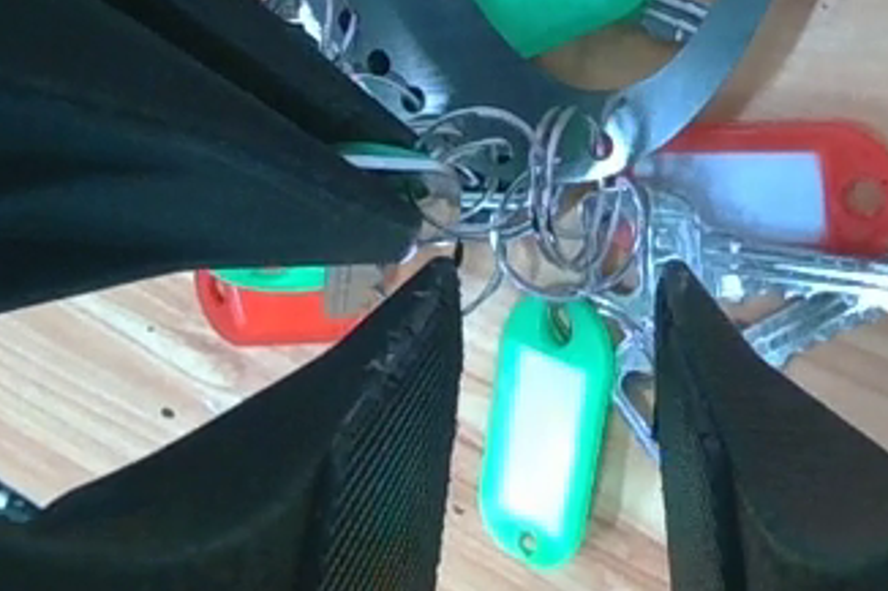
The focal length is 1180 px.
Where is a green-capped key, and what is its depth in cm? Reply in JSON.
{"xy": [551, 388], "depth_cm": 18.9}
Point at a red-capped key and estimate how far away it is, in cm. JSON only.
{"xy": [794, 183], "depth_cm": 17.3}
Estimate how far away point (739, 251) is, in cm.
17.7
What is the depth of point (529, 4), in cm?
17.6
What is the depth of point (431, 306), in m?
0.127
